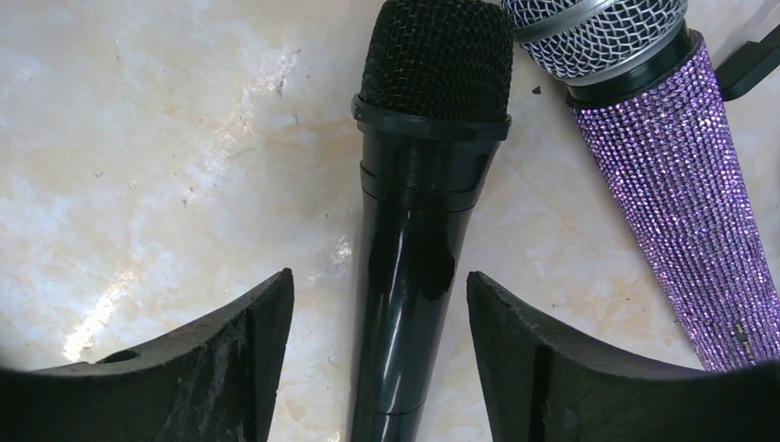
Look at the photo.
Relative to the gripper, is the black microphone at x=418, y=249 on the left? No.
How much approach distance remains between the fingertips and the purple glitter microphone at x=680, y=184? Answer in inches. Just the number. 0.6
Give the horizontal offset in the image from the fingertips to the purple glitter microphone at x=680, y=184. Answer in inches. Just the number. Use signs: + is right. 4.0
